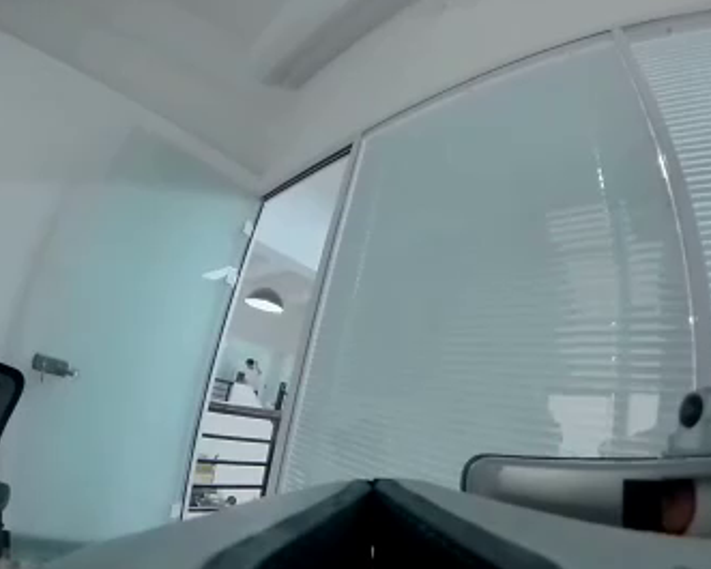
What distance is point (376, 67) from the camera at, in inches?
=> I'd estimate 66.2 in.
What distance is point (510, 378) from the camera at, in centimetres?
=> The camera is 63.6 cm from point (510, 378).
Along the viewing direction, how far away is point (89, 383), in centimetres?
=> Close to 132.1 cm.
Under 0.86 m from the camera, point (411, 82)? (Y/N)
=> N
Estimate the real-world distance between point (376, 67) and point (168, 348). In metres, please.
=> Around 1.946 m.
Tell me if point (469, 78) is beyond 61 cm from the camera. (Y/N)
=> Y
